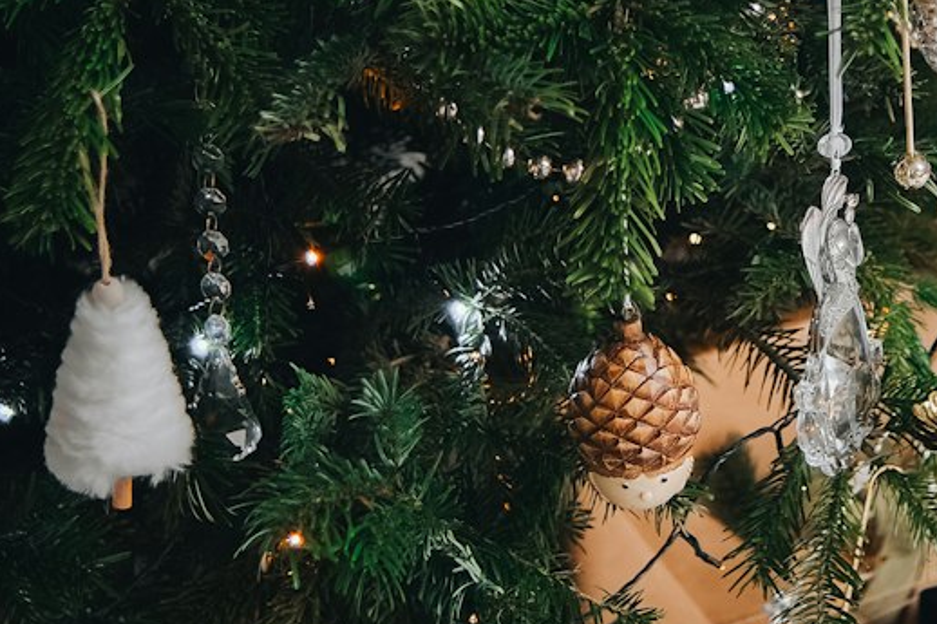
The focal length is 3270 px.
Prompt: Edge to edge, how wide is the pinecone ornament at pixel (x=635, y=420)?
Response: 0.06 m.

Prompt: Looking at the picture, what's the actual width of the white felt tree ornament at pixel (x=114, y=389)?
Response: 0.05 m.

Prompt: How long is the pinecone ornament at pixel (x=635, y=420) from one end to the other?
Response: 0.09 m.

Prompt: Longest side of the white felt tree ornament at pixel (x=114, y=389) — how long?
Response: 0.16 m.

